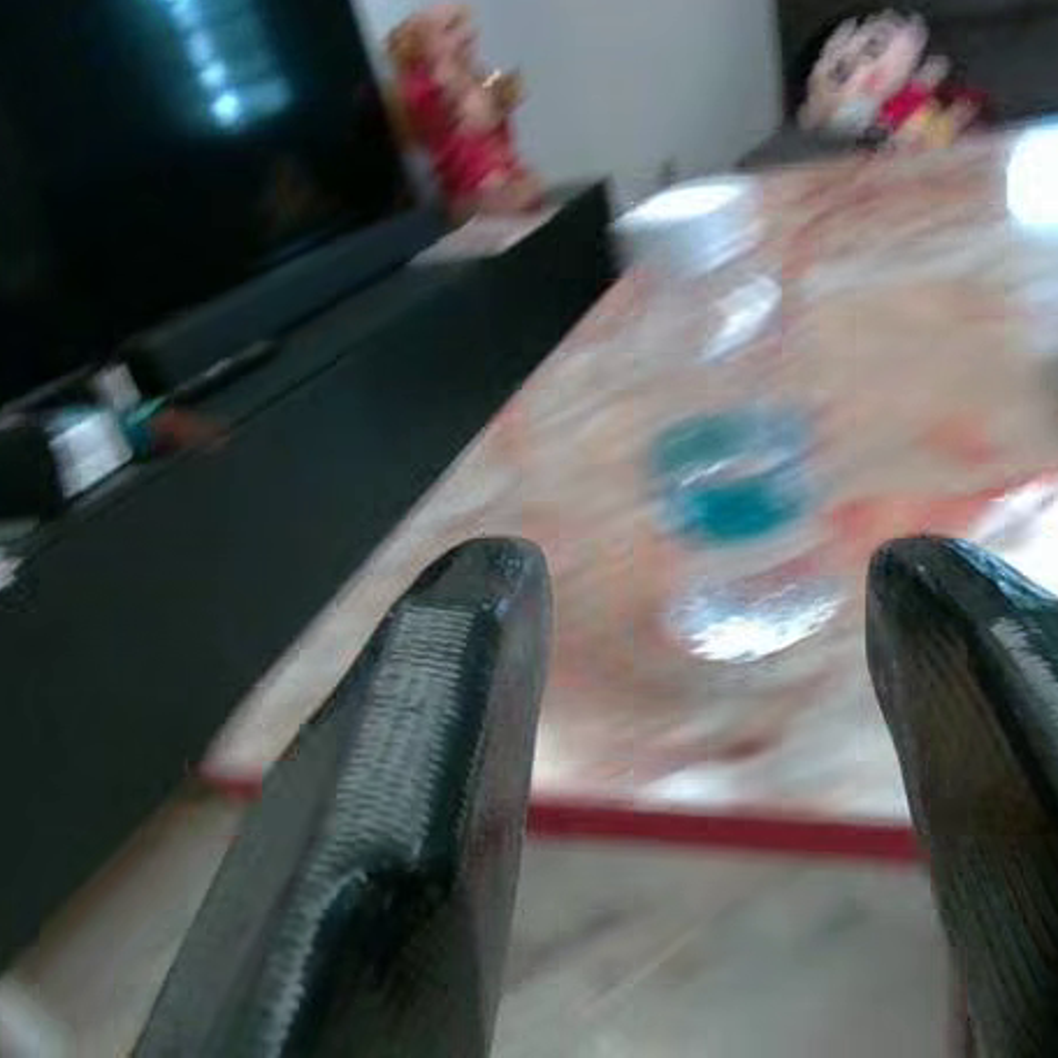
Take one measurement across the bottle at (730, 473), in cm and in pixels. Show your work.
True size ≈ 13.9 cm
Endpoints: (685, 185), (760, 658)
Apparent size = √((760 - 685)² + (658 - 185)²) = 479 px
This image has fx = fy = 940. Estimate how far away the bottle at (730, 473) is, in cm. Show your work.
Distance = focal length × true size / apparent size = 940 × 13.9 / 479 = 27.3 cm
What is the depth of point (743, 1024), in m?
0.902
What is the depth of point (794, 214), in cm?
79.1
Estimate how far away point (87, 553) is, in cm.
93.9
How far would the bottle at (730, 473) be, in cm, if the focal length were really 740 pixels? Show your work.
Distance = focal length × true size / apparent size = 740 × 13.9 / 479 = 21.5 cm
